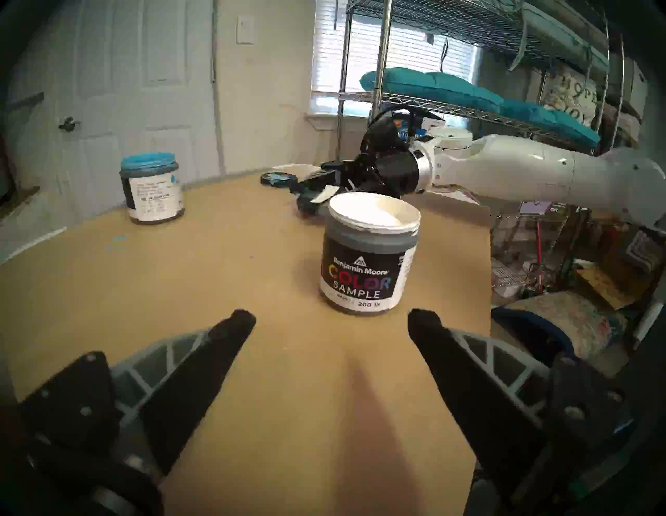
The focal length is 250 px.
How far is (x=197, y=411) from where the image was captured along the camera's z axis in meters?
0.073

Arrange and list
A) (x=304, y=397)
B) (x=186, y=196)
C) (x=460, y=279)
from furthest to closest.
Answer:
(x=186, y=196) > (x=460, y=279) > (x=304, y=397)

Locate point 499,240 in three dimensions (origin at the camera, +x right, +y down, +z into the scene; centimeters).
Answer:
(108.8, -10.2, 155.9)

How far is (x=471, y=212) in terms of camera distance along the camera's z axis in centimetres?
44.7

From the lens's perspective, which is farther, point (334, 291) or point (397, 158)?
point (397, 158)

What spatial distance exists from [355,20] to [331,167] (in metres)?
1.089

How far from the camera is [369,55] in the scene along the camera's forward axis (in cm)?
106.6

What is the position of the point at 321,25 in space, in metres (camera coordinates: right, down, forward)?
(-0.049, -1.038, 0.985)

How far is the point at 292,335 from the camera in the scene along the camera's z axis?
17.4 centimetres

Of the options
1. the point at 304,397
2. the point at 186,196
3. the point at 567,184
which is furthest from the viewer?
the point at 186,196

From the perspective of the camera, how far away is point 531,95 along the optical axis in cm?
125.3

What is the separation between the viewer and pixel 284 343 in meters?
0.168

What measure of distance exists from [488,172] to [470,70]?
1318 millimetres

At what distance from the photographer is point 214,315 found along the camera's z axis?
182 millimetres

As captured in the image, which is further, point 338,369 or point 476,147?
point 476,147

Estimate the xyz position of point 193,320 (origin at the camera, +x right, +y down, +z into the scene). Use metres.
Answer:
(-0.100, 0.046, 0.175)

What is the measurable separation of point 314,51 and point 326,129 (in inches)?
14.28

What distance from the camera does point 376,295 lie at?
18.4cm

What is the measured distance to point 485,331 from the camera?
0.193 meters

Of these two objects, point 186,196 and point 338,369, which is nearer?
point 338,369

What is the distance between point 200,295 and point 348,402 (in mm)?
141

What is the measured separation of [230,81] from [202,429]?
1247 millimetres

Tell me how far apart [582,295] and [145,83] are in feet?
8.537
